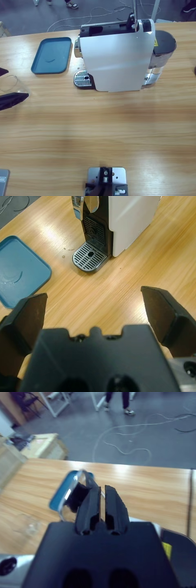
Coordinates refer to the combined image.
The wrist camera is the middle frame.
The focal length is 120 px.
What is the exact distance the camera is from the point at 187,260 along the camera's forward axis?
34.5 cm

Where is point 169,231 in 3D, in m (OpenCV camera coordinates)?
(0.218, -0.189, 0.383)

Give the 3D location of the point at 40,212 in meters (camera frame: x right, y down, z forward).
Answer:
(-0.216, -0.305, 0.463)

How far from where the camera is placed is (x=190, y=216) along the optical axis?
1.300 ft

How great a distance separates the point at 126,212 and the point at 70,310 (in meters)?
0.256

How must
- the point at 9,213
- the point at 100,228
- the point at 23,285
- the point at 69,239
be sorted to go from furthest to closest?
the point at 9,213, the point at 69,239, the point at 23,285, the point at 100,228

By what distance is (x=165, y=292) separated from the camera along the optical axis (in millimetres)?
96

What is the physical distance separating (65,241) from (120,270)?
20.6 centimetres

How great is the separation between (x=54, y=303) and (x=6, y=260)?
233mm

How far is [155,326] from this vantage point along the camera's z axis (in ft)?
0.324

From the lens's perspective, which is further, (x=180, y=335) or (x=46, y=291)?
(x=46, y=291)

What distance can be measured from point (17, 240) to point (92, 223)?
299mm

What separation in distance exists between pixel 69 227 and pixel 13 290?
0.901 ft

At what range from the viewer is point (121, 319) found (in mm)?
303

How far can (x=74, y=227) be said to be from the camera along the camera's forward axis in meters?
0.421

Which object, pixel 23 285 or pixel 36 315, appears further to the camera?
pixel 23 285

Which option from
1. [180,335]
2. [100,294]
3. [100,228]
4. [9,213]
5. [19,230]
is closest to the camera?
[180,335]

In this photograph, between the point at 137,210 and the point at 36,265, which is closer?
the point at 137,210

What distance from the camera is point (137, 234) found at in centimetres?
36.3

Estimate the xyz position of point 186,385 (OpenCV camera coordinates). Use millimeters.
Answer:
(32, 33, 41)

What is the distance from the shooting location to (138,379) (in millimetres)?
39

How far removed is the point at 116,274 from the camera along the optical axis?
1.142 feet

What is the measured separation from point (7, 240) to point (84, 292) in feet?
1.107
